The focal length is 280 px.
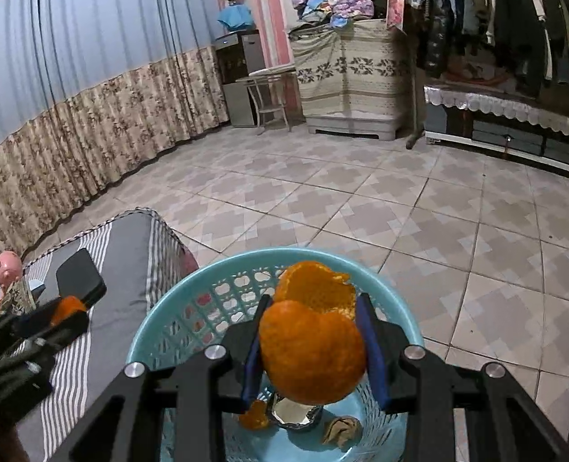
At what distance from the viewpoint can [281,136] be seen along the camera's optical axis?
7.379ft

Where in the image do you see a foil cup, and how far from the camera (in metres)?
[294,416], 0.273 metres

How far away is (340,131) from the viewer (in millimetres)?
1955

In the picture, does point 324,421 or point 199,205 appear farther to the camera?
point 199,205

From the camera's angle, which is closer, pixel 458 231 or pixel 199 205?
pixel 458 231

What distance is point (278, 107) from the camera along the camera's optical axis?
238.6 cm

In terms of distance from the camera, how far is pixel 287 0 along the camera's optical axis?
74.94 inches

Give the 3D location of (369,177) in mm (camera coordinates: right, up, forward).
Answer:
(449, 287, 1402)

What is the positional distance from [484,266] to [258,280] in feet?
2.820

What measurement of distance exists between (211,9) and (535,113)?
313.7 centimetres

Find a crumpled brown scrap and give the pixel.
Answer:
(341, 430)

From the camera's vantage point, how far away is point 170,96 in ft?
7.804

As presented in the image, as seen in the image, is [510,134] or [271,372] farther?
[510,134]

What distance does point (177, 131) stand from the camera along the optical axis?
8.494 feet

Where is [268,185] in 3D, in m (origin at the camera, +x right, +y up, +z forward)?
(-0.092, 0.252, 1.534)

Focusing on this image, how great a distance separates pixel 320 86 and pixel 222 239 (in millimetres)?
1350

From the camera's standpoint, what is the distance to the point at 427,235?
96.2cm

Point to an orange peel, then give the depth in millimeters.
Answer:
[312,351], 82 millimeters

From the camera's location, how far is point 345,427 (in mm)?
284

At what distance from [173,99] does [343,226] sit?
7.566 ft
